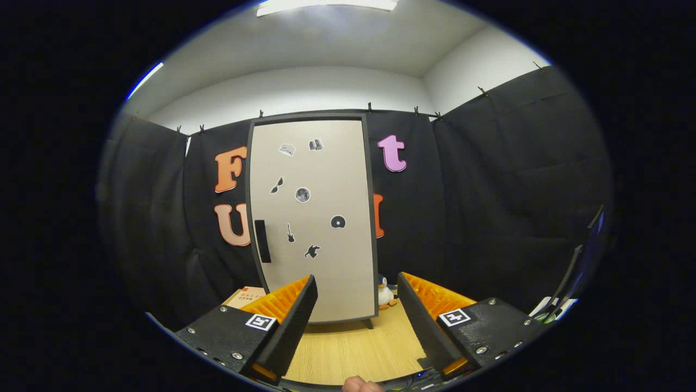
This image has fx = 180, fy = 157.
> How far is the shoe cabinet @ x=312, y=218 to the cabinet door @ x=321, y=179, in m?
0.123 m
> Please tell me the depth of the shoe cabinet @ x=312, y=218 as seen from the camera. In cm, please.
47.8 cm
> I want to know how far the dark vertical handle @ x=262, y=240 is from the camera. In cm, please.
43.8 cm
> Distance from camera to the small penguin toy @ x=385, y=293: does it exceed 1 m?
No
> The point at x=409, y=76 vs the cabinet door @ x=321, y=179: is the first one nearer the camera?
No
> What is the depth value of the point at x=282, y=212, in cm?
46.5 cm
